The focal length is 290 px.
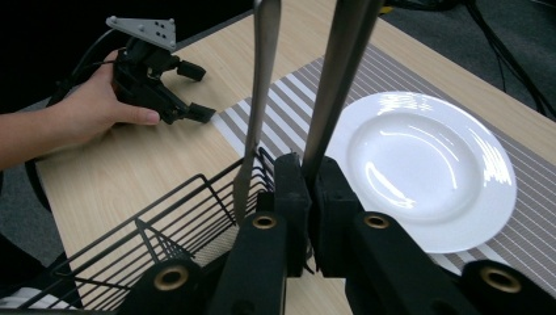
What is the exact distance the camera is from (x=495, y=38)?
1368 mm

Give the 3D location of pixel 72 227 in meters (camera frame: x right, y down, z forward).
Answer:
(-0.247, 0.085, 0.341)

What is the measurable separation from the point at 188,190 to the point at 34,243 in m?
1.053

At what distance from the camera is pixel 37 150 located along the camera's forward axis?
33.6 cm

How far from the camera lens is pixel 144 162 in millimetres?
384

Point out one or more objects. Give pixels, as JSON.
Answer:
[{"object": "rack", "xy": [163, 222]}, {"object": "metal utensil", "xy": [337, 79]}]

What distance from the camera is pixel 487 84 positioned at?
42.8cm

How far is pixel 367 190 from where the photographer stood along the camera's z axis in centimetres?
33.6

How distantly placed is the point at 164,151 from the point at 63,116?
12.0cm

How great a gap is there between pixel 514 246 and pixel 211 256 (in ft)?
1.082

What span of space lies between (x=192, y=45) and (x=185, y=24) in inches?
6.08

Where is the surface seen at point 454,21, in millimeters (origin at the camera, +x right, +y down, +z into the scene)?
(913, -700, 1460)

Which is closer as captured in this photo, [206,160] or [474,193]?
[474,193]

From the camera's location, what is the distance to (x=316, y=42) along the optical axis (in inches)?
19.42

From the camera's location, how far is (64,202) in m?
0.358

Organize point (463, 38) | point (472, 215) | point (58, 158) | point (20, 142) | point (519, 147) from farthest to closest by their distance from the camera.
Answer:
point (463, 38) → point (58, 158) → point (519, 147) → point (20, 142) → point (472, 215)

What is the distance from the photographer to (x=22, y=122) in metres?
0.319

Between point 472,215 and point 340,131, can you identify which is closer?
point 472,215
